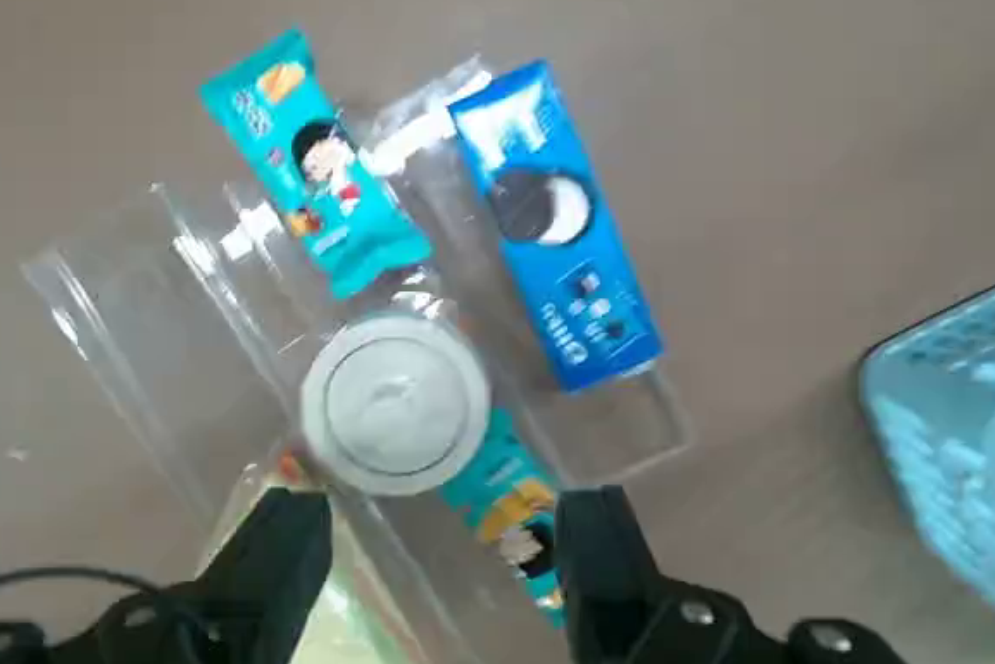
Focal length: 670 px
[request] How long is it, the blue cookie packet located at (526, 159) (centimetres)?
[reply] 17.3 centimetres
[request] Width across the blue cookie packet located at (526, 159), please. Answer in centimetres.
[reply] 6.1 centimetres
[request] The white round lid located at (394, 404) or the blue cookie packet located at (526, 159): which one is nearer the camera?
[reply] The white round lid
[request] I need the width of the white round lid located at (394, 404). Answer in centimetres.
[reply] 7.8 centimetres
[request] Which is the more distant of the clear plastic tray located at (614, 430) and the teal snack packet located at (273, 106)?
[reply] The clear plastic tray
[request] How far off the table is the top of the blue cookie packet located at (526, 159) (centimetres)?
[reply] 8.5 centimetres
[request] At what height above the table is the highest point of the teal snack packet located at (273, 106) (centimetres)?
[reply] 12.5 centimetres
